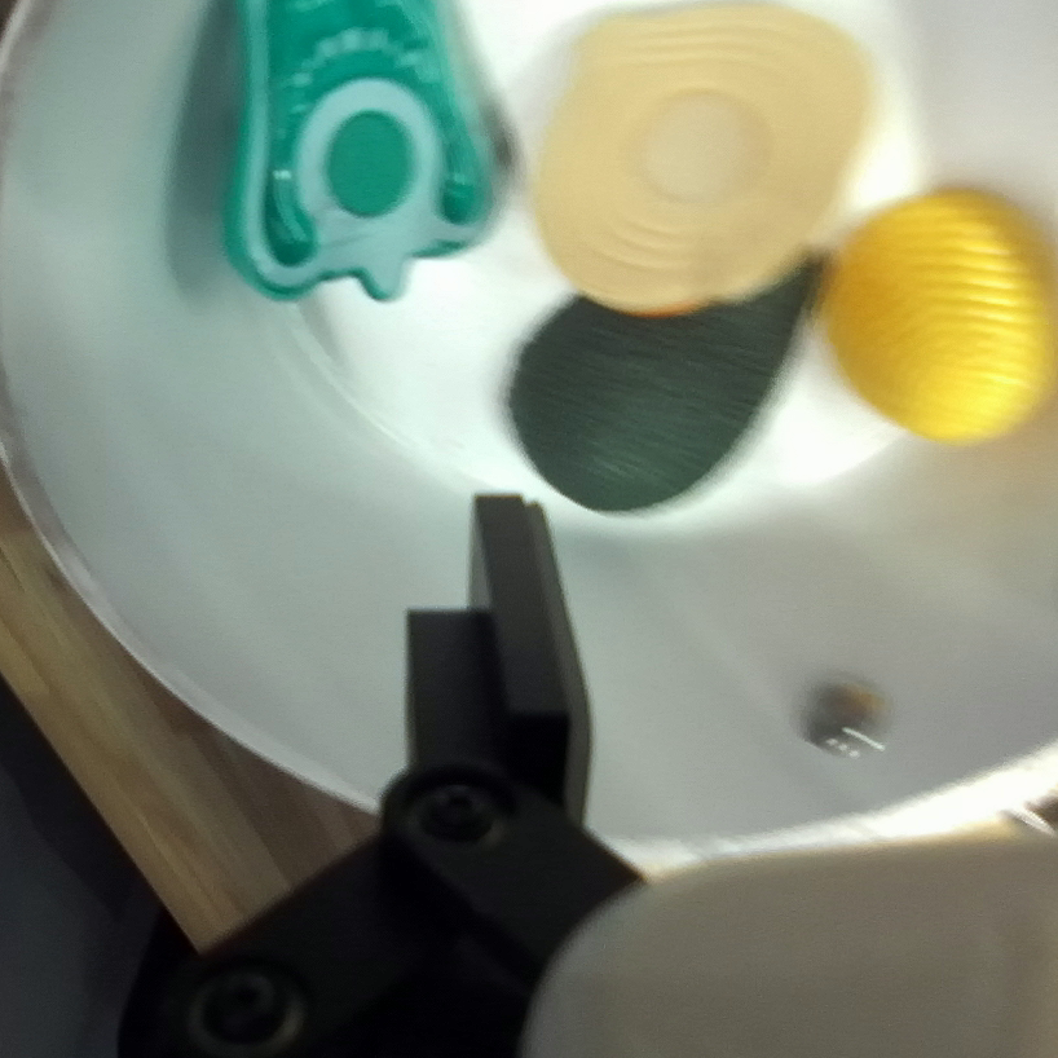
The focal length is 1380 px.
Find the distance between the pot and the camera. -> 26.4cm
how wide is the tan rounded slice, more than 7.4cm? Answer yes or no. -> No
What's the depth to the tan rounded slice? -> 23.6cm
